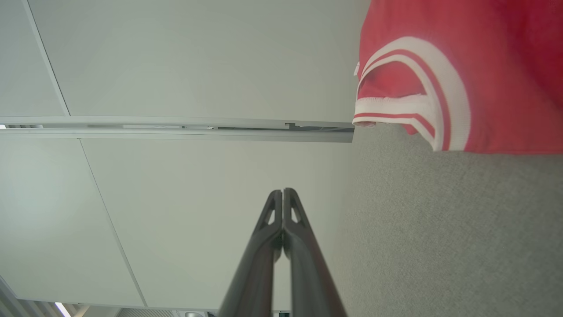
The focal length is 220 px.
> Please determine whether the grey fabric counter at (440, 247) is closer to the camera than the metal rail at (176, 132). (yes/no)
Yes
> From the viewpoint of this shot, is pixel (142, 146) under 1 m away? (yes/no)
Yes
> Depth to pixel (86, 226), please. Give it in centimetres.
Approximately 97.3 cm
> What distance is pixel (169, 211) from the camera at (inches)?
Approximately 36.4 in
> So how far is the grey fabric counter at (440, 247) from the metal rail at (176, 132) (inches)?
Approximately 32.0 in
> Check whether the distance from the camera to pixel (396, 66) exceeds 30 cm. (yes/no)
No
